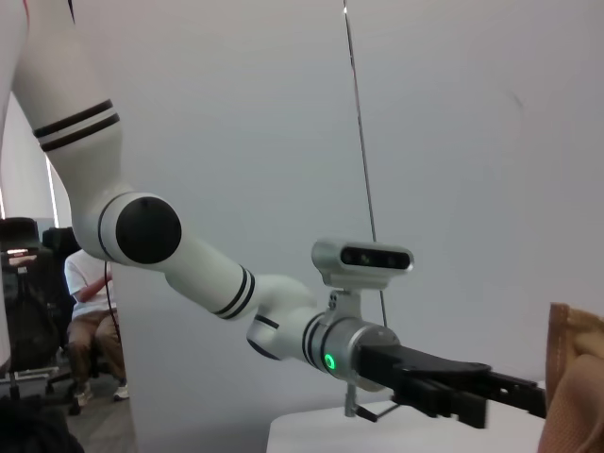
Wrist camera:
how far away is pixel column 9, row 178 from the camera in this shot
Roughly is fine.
About 3.34 m.

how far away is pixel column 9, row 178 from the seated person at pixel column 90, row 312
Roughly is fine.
About 1.14 m.

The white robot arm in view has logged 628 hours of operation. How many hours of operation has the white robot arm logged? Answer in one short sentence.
The white robot arm has logged 628 hours of operation.

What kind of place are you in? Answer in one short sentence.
I am in an indoor space that looks like an office or lab, with pale walls and office chairs.

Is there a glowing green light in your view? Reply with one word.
Yes

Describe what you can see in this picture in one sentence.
A white robot arm with black bands, a camera mounted near its end and a black gripper reaches across a pale wall towards something brown at the right edge, while someone sits in the background on the left.

